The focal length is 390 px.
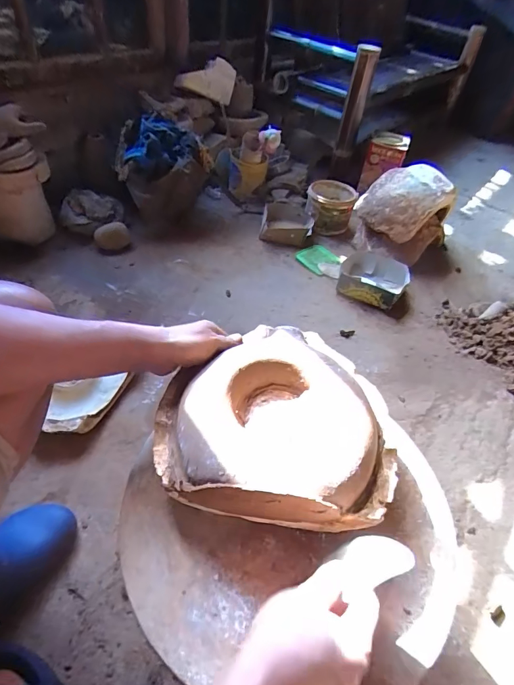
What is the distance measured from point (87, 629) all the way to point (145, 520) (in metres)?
0.314

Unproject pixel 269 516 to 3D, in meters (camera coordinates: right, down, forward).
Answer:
(0.014, 0.196, 0.436)

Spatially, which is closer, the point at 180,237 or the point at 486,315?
the point at 486,315

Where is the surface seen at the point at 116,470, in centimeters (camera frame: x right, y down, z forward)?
(-27.9, 25.4, 77.0)

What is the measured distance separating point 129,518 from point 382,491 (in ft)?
0.949

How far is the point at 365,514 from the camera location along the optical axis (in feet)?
1.353

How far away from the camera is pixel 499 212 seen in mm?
1741

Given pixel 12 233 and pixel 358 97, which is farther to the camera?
pixel 358 97

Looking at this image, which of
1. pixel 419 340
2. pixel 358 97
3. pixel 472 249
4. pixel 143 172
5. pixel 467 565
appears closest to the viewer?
pixel 467 565

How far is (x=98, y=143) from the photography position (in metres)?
1.249

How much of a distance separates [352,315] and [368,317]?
48 mm

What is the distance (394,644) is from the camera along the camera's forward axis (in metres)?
0.395

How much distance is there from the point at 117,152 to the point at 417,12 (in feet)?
5.351

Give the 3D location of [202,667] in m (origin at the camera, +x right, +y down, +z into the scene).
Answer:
(-0.052, 0.310, 0.369)

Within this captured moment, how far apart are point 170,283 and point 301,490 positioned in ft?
3.033

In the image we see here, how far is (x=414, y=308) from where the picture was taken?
3.941 ft

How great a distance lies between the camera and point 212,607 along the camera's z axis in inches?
15.80

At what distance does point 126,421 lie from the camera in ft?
2.780

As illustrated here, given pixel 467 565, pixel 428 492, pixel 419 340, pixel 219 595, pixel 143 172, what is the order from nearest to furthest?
pixel 219 595, pixel 428 492, pixel 467 565, pixel 419 340, pixel 143 172

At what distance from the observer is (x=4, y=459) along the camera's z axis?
43.0 centimetres

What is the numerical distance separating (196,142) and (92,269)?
1.702ft

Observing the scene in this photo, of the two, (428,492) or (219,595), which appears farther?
(428,492)

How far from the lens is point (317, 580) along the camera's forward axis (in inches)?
14.16
